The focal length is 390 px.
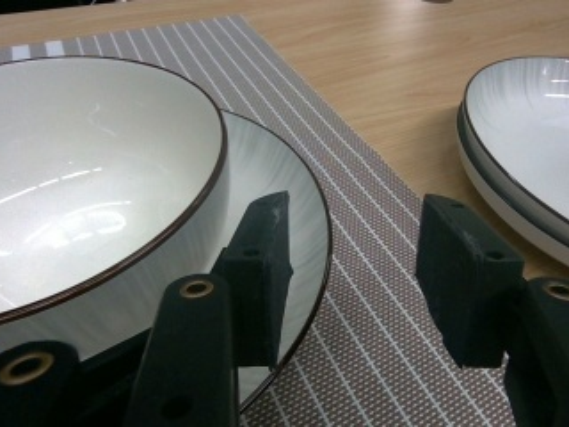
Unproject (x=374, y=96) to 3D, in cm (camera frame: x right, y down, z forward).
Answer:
(6.6, -8.5, 27.8)

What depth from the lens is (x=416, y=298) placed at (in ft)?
0.548

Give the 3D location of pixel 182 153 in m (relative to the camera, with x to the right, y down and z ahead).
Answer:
(-0.040, -0.024, 0.158)

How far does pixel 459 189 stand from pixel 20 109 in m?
0.210

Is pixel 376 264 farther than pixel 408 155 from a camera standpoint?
No

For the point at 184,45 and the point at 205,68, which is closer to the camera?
the point at 205,68

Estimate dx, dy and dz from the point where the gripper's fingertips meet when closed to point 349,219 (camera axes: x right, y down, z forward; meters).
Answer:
(0.014, -0.004, 0.086)

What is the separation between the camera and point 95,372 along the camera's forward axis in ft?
0.212

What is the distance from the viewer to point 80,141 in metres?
0.165

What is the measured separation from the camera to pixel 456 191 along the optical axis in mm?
213

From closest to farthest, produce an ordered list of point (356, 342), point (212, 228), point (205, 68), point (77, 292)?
point (77, 292) → point (212, 228) → point (356, 342) → point (205, 68)

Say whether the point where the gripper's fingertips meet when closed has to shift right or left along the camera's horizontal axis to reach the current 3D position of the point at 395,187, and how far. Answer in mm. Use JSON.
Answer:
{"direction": "right", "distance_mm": 43}

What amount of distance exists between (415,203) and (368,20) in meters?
0.248

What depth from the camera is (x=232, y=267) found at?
7.4cm

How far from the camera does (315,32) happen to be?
35.0cm

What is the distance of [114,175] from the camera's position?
0.171m

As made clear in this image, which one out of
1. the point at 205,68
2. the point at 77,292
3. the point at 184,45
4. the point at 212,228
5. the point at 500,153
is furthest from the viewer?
the point at 184,45

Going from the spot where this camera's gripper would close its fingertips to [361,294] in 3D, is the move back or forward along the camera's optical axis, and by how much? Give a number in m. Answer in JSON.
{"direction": "forward", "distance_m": 0.056}

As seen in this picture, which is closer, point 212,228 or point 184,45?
point 212,228

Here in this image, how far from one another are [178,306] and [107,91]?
124 millimetres

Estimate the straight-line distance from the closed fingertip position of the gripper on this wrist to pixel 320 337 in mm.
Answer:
61

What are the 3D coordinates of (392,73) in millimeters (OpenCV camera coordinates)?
(86, -111, 302)

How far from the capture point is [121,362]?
0.221 ft

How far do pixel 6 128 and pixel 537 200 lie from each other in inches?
8.20

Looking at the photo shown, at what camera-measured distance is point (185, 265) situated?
111 millimetres

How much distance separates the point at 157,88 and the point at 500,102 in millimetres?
203

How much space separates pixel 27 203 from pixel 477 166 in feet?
0.640
